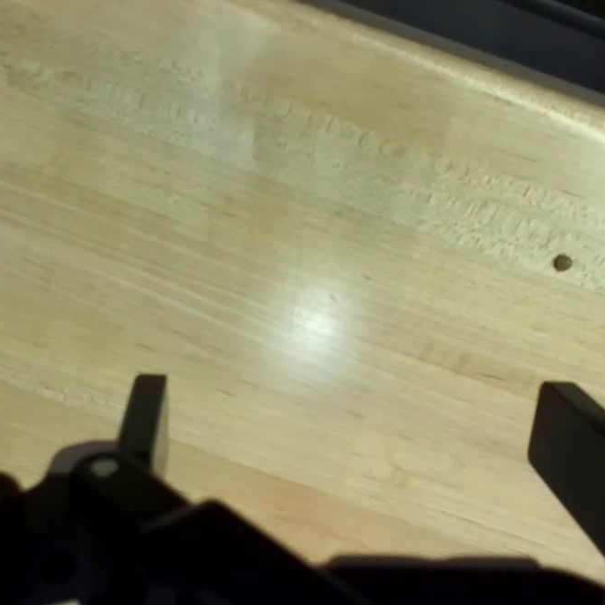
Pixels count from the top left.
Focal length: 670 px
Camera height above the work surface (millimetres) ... 217
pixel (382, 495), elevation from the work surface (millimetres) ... 0
